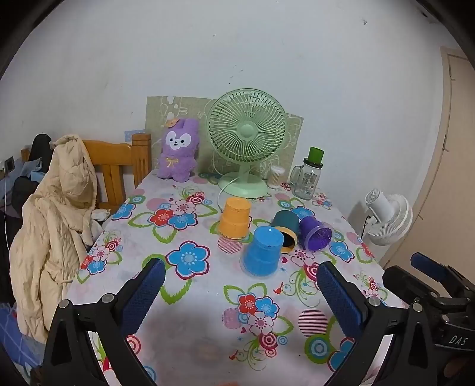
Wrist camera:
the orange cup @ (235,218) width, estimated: 6.1 cm
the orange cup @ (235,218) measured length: 9.1 cm
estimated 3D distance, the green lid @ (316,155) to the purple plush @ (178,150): 46.3 cm
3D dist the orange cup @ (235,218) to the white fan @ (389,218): 78.1 cm
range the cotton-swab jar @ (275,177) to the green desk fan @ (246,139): 25.3 cm
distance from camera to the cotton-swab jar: 66.1 cm
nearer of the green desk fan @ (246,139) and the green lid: the green desk fan
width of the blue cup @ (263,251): 6.0 cm
